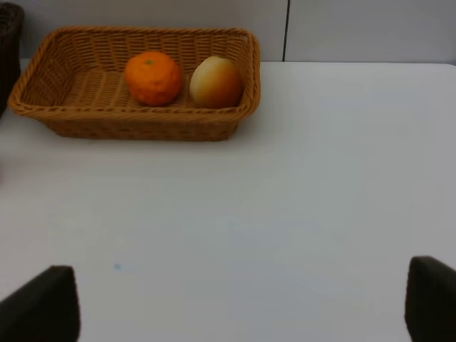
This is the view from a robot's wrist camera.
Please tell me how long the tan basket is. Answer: 0.302 m.
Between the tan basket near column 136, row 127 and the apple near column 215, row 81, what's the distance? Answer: 0.112 m.
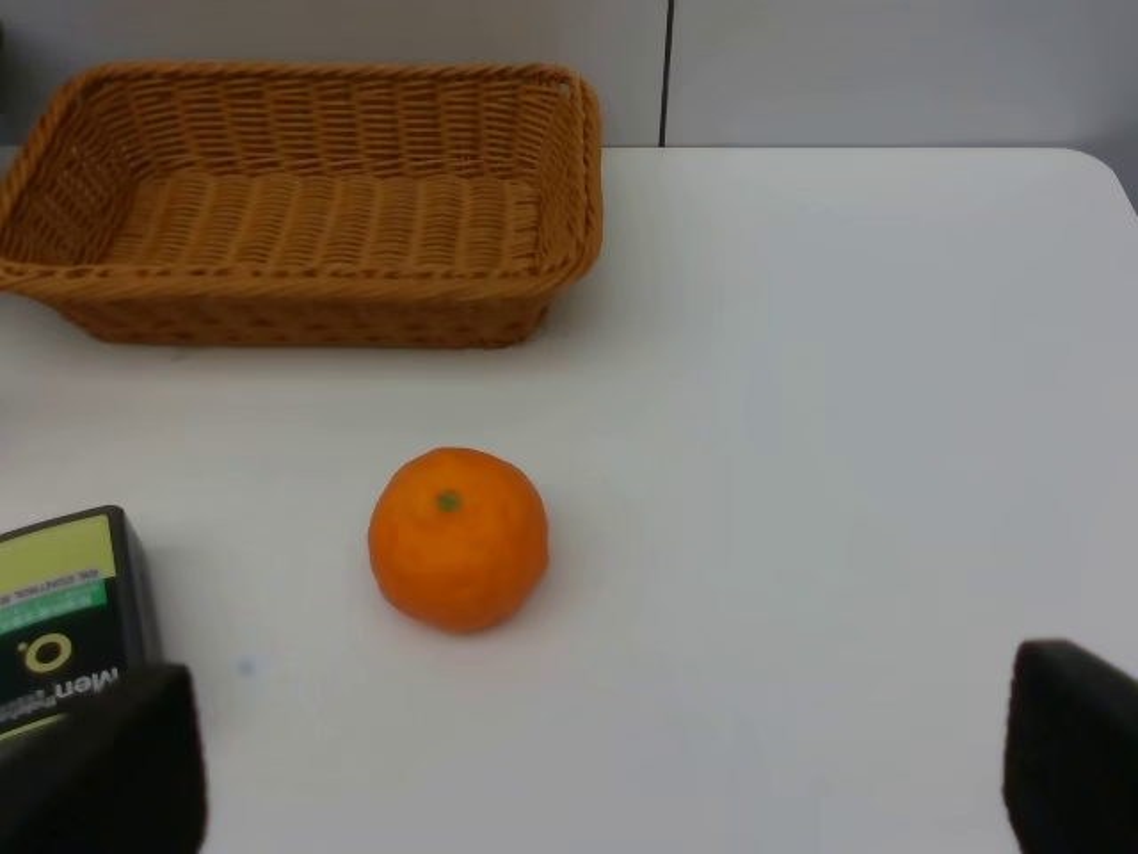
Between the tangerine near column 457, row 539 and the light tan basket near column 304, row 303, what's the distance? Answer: 0.169 m.
